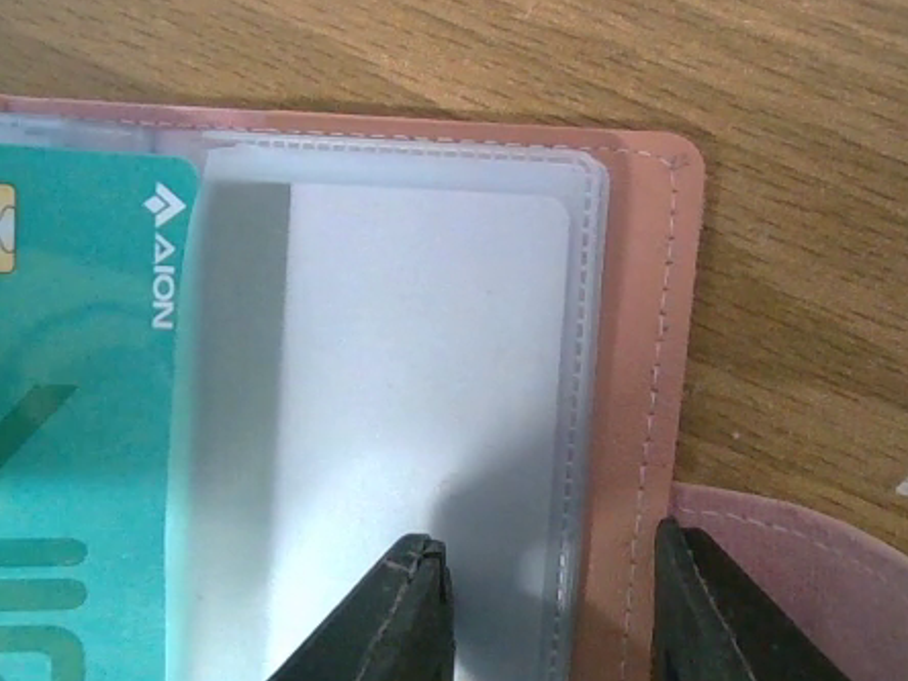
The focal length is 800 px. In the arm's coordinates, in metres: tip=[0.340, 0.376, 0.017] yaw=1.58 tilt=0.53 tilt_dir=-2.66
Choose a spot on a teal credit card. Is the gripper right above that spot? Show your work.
Teal credit card: at (37, 256)
Spot straight below the gripper: (555, 576)
Gap right in the image ≈ -0.063 m
Gap up in the image ≈ 0.040 m
Image right, in the arm's axes = (cos(yaw), sin(yaw)) = (cos(1.58), sin(1.58)) = (-0.009, 1.000)
Image up, in the arm's axes = (-sin(yaw), cos(yaw)) = (-1.000, -0.009)
Move = gap right · image right + gap up · image up = -0.063 · (-0.009, 1.000) + 0.040 · (-1.000, -0.009) = (-0.039, -0.063) m
Goal = tip + move = (0.340, 0.376) + (-0.039, -0.063) = (0.301, 0.313) m
Length of the move = √((-0.039)² + (-0.063)²) = 0.074 m
Lined up (within 0.02 m)? 0.074 ≥ 0.02, so no
